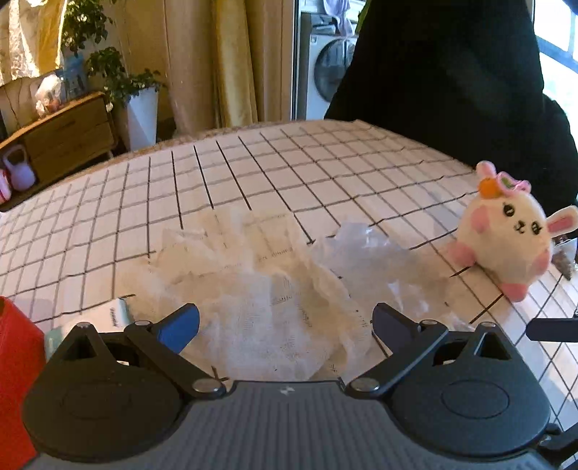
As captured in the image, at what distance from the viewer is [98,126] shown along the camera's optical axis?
109.7cm

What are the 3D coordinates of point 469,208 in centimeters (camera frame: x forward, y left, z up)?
(21.3, -17.3, 3.1)

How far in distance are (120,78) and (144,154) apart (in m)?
1.245

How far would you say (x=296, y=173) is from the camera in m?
0.342

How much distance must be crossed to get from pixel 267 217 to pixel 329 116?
0.453 meters

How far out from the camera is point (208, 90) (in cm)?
133.0

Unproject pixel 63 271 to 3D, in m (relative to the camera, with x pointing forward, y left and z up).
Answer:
(0.215, 0.240, -0.033)

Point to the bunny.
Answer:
(506, 235)

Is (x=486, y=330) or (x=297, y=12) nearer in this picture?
(x=486, y=330)

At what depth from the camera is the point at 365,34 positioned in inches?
18.48

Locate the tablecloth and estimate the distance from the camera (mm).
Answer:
(217, 174), 340 mm

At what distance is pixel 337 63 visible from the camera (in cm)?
147.0

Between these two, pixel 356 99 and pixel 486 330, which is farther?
pixel 356 99

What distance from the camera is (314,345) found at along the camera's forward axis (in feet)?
0.579

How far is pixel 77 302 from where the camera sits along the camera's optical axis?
0.191 metres

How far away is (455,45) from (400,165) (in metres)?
0.326

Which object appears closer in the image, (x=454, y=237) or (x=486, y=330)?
(x=486, y=330)

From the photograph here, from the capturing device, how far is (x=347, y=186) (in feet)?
1.056

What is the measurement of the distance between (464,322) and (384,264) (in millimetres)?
90
